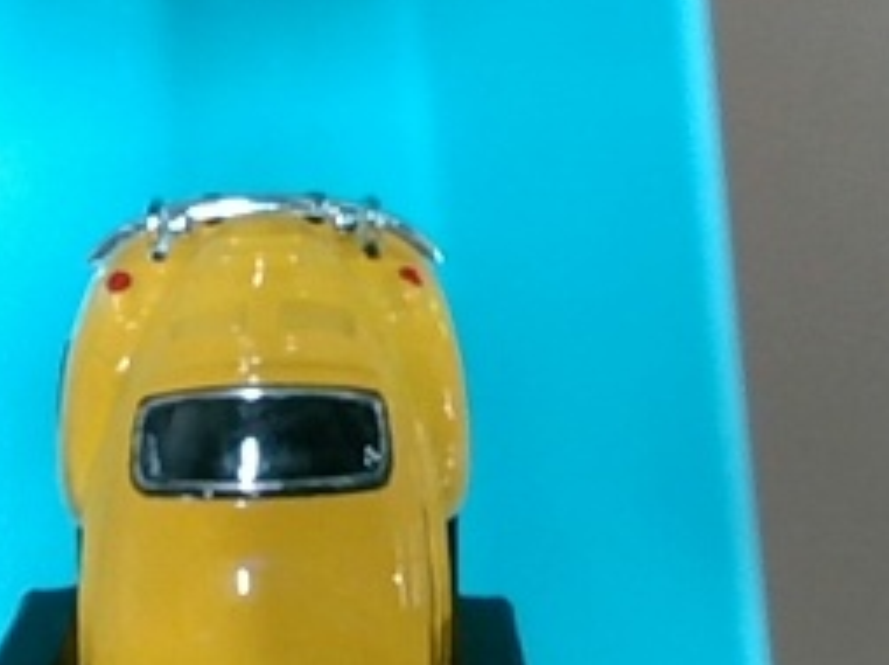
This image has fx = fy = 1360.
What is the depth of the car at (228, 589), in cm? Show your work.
Real span ≈ 3.8 cm
Opposite edges: (78, 589), (453, 589)
Span in the image = 453 − 78 = 375 px
Distance from the camera = focal length × real span ÷ span in the image = 1360 × 3.8 ÷ 375 = 13.8 cm
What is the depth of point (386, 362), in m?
0.14
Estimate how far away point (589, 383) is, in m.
0.24
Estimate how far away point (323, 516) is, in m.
0.13
